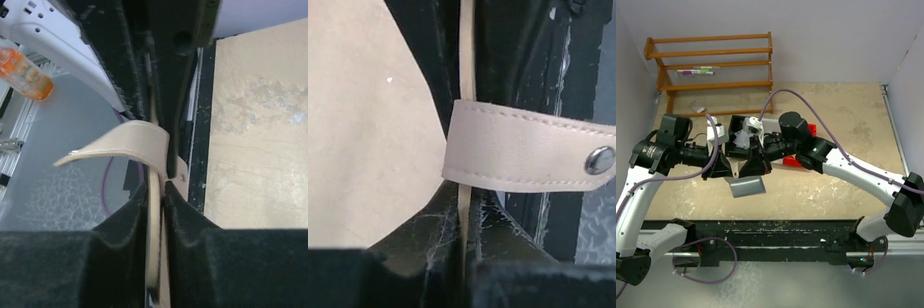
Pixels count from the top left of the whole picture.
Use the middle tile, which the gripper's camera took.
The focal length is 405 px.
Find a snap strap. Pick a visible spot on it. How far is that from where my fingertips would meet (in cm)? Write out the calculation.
Where the fingertips would meet: at (470, 182), depth: about 14.8 cm
Snap strap: at (534, 158), depth: about 10.1 cm
Forward = object depth - fingertip depth = 10.1 - 14.8 = -4.7 cm
Right of the fingertips: about 1.9 cm
Down from the fingertips: about -1.4 cm
Distance = sqrt(forward^2 + right^2 + down^2) = sqrt((-4.7)^2 + 1.9^2 + (-1.4)^2) = 5.3 cm
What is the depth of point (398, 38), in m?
0.45
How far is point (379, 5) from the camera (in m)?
0.46
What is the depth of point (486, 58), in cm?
11.7
